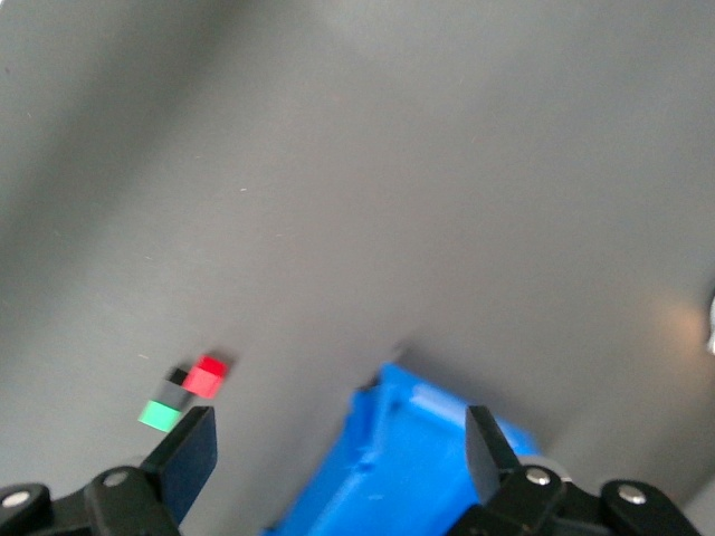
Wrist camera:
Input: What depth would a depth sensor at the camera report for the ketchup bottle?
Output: Can't see any ketchup bottle.
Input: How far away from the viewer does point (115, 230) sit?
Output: 52.0 cm.
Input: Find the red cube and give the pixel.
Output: (207, 376)
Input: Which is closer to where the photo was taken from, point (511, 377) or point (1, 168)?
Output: Point (1, 168).
